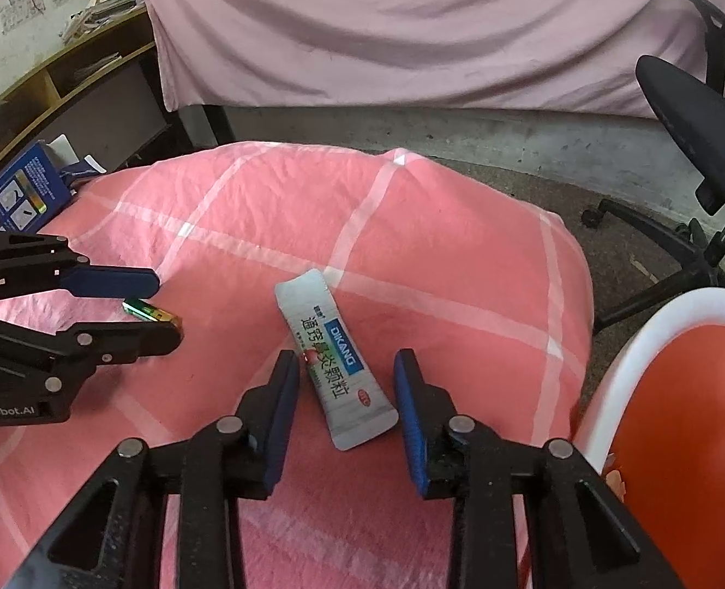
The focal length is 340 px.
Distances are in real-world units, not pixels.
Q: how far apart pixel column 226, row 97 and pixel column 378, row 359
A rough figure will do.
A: 1.12 m
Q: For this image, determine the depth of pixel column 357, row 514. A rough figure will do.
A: 0.09 m
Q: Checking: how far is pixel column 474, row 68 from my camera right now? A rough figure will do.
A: 0.64 m
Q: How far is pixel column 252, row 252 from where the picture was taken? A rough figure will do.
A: 0.16 m
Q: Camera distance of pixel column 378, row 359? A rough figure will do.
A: 0.13 m
